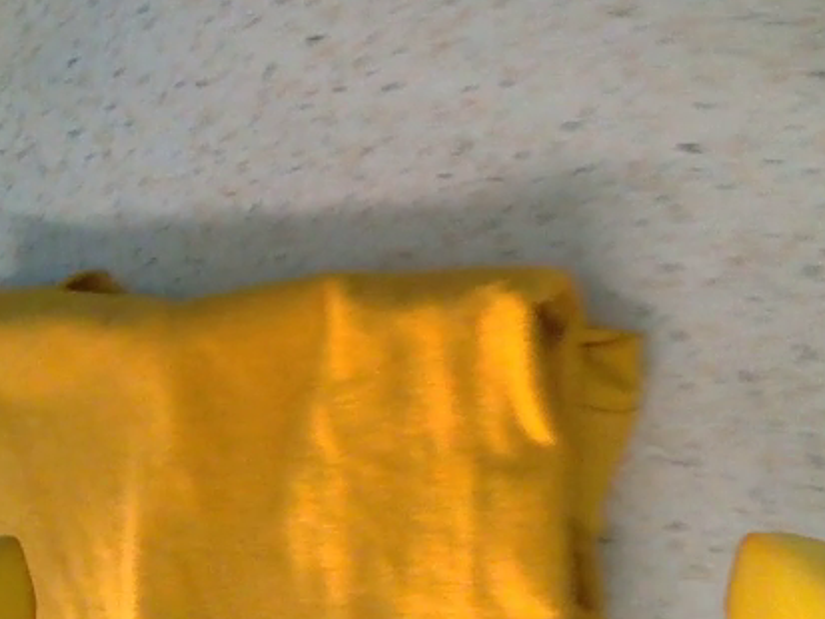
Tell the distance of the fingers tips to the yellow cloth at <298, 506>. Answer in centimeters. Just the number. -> 10.8
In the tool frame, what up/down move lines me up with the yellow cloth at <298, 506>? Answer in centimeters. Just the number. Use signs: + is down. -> 6.5
